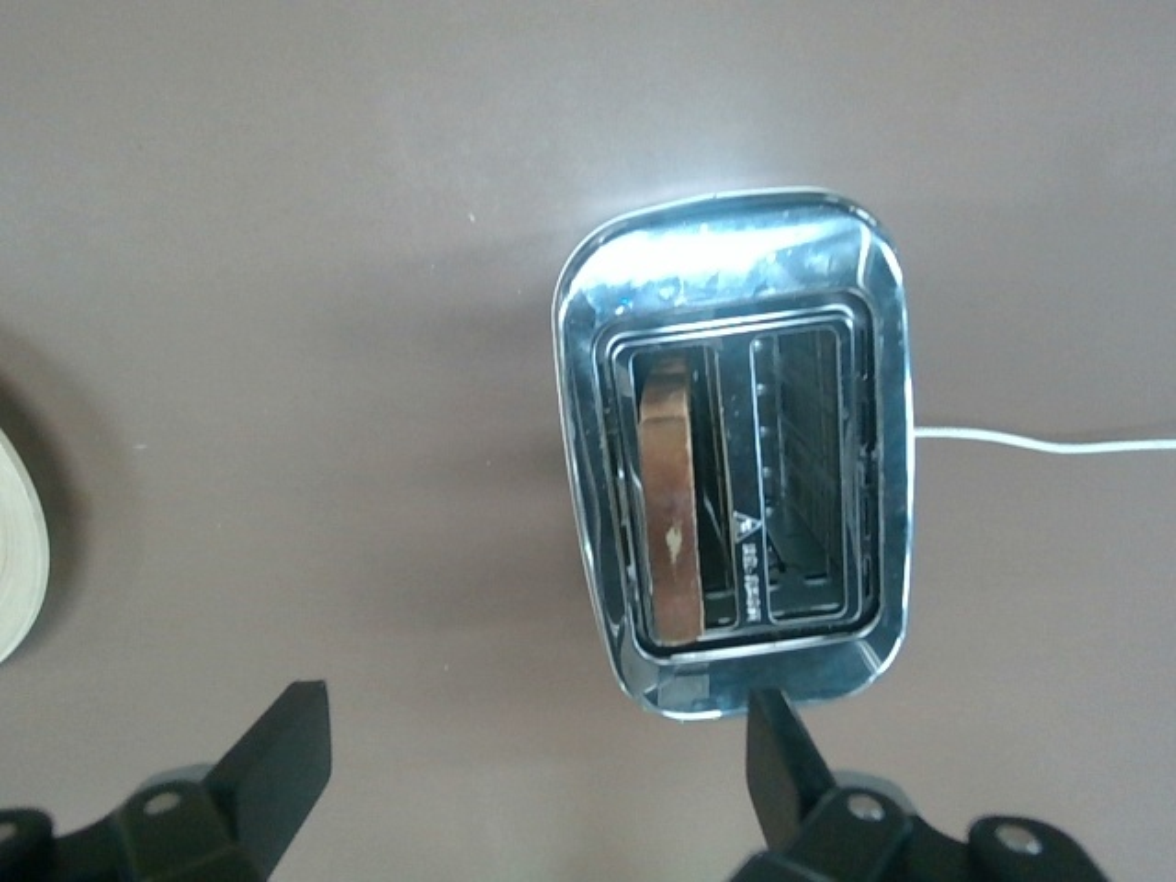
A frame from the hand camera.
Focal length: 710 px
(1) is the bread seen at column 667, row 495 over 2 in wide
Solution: No
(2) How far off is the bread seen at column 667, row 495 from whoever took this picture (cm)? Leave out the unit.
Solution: 27.5
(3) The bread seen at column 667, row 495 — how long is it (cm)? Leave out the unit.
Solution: 11.4
